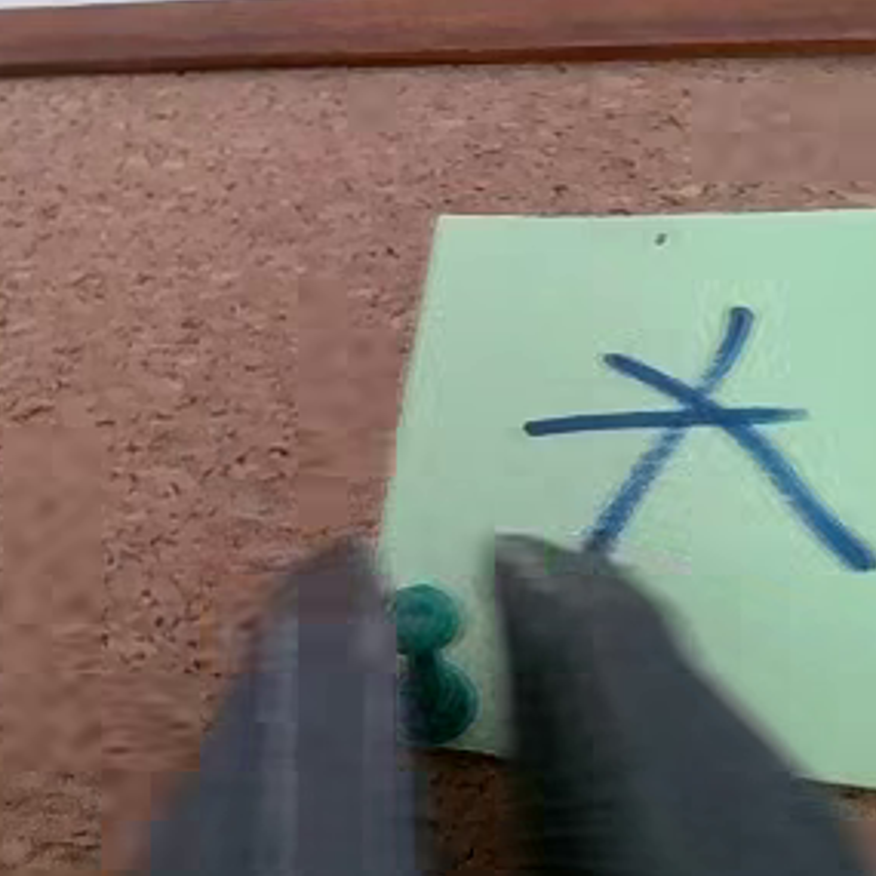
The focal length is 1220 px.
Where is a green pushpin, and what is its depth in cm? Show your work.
Pixel: (428, 665)
Edges: (423, 586), (449, 744)
Apparent size = √((449 - 423)² + (744 - 586)²) = 160 px
Actual size ≈ 1.4 cm
Distance from the camera = focal length · actual size / apparent size = 1220 · 1.4 / 160 = 10.7 cm
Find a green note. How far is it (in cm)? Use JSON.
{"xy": [699, 496], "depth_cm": 11.8}
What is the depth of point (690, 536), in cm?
11.5
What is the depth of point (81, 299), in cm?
15.3
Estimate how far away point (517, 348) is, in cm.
13.4
